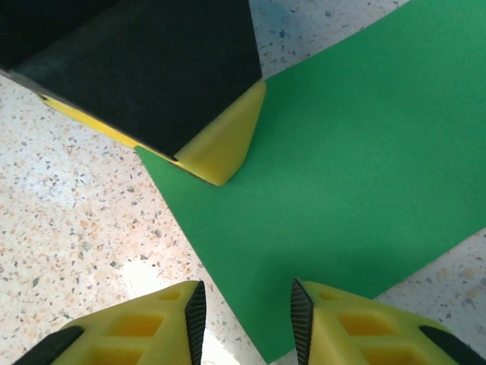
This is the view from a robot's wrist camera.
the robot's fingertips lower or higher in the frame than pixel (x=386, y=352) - Higher
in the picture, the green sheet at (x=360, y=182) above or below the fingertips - Above
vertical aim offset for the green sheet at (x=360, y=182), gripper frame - Up by 14 mm
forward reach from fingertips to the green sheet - 52 mm
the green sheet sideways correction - Right by 51 mm
